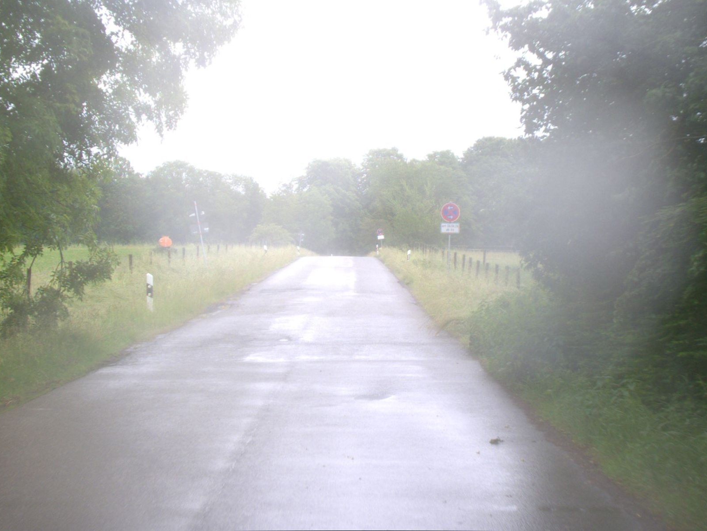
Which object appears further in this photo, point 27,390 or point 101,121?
point 101,121

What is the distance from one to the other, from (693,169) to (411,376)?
5093mm

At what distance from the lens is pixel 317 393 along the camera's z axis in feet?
51.0

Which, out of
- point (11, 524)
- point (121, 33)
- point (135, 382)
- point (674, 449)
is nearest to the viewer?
point (11, 524)

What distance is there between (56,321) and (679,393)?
37.4ft

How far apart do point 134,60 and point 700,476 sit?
11438mm

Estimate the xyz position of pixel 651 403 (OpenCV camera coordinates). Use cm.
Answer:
(225, 104, 1145)

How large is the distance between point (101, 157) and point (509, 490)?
12.1 metres

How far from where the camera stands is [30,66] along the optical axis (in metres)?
22.0

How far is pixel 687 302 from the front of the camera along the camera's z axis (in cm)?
1276

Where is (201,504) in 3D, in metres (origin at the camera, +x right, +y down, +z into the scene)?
(-0.90, 1.40, 8.93)

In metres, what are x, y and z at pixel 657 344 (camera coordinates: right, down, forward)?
(2.49, 0.64, 12.40)

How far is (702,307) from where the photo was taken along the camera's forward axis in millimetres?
11688

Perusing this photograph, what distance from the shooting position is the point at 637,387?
13.3 metres

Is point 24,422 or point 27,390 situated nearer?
point 24,422

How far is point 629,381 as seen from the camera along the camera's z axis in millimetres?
13798

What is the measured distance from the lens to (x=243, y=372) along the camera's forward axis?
1844cm

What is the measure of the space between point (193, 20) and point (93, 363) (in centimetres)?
457

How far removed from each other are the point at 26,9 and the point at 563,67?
24.4 ft

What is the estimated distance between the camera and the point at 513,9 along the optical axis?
43.1 ft

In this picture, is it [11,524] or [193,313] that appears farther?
[193,313]

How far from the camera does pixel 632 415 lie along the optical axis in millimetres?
10943

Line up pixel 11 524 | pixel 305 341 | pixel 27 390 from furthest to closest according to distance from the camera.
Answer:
1. pixel 305 341
2. pixel 27 390
3. pixel 11 524
